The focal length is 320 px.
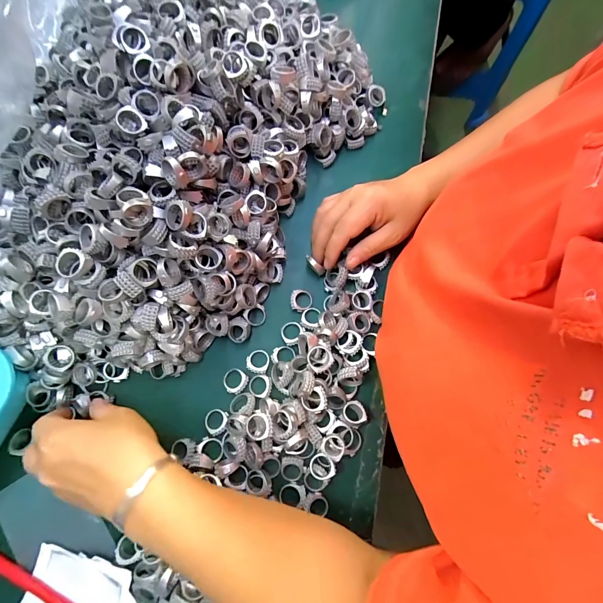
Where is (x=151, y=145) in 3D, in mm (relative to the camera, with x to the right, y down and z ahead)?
(-125, -129, 270)

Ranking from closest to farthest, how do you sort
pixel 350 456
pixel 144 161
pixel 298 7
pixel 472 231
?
1. pixel 472 231
2. pixel 144 161
3. pixel 350 456
4. pixel 298 7

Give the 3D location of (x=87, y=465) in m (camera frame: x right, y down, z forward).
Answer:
(-0.147, 0.113, 0.223)

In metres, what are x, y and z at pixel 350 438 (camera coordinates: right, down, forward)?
(0.047, 0.134, 0.317)

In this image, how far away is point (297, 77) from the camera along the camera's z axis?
316mm

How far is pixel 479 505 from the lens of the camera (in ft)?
0.511

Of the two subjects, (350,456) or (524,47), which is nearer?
(350,456)

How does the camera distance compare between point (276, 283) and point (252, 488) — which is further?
point (276, 283)

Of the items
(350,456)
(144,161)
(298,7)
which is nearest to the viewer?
(144,161)

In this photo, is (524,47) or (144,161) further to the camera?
(524,47)

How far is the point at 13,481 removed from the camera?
31.1cm

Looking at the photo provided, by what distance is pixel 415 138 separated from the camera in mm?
394

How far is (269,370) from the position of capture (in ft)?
1.082

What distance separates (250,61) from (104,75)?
12.8 cm

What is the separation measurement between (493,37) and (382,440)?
1.047 m

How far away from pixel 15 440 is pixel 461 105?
1.294 metres

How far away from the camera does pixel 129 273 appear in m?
0.268

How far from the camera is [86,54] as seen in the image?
30.5 centimetres

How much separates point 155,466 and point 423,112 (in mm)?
458

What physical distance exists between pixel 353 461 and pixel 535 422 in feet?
0.701

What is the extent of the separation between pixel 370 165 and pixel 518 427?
0.335 meters

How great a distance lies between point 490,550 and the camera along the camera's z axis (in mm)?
144

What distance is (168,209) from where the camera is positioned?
0.893ft
